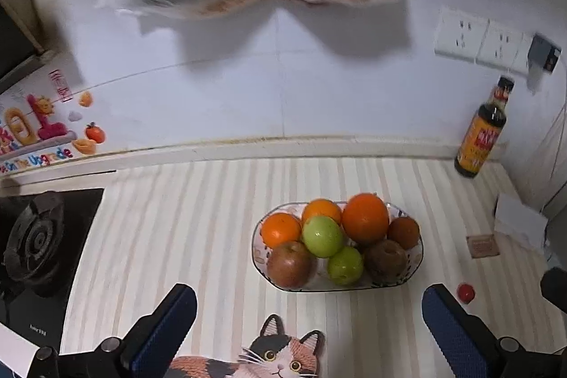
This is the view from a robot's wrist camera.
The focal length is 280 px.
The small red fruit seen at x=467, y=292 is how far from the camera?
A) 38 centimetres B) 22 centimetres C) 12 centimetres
A) 38 centimetres
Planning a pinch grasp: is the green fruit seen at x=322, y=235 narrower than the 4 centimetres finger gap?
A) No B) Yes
A) No
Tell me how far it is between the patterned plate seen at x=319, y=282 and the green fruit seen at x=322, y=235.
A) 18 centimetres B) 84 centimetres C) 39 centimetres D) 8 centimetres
D) 8 centimetres
